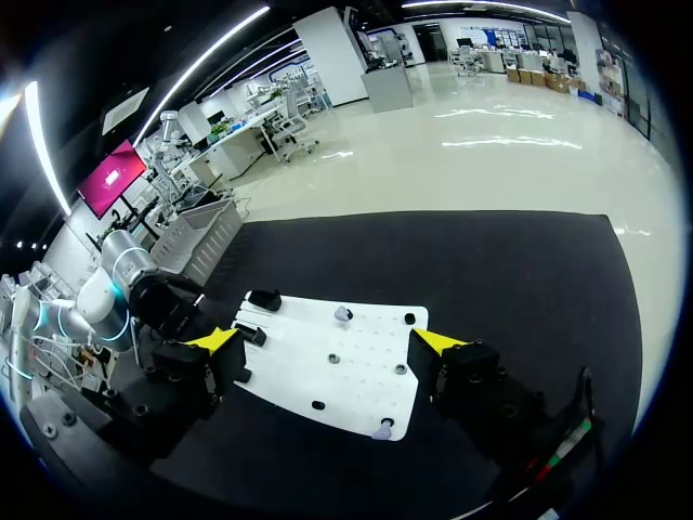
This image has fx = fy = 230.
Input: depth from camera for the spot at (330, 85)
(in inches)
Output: 161
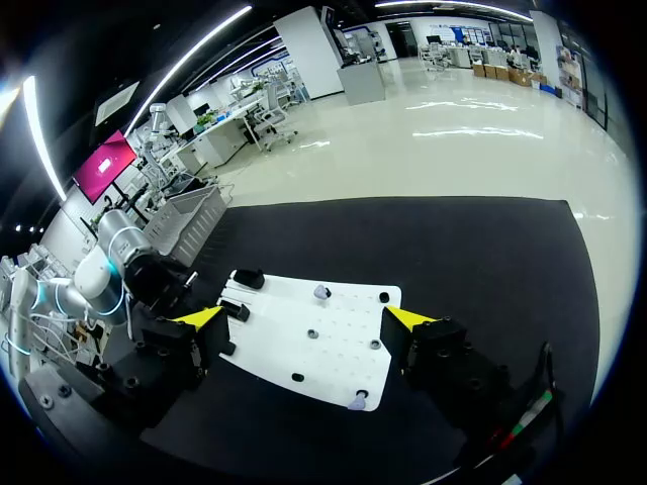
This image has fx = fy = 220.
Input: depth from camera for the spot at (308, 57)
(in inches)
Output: 143
